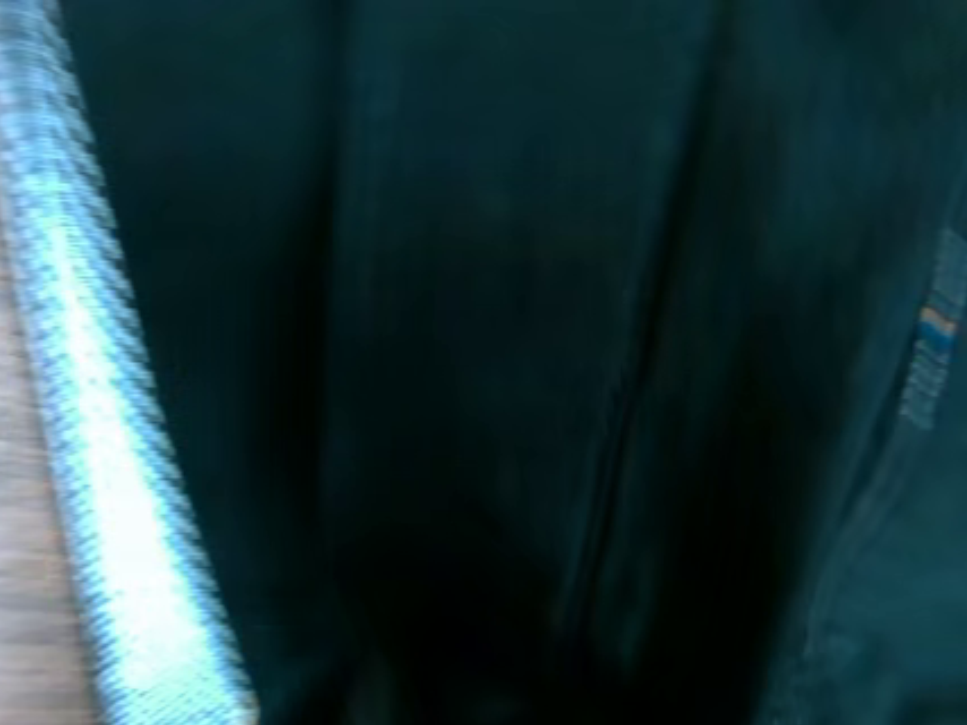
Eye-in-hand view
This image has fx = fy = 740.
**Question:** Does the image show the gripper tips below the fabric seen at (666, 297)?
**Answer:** Yes.

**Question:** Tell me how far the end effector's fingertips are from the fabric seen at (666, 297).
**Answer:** 6.6 cm.

